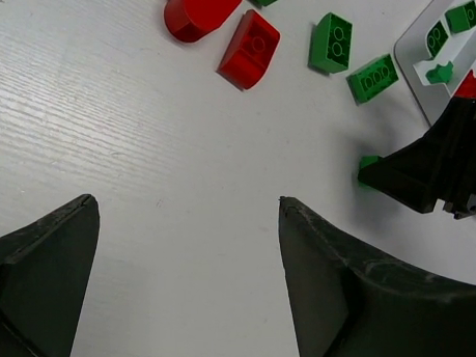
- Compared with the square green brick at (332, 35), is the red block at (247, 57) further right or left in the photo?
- left
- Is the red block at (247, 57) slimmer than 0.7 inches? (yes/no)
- no
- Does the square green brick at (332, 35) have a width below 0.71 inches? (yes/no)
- no
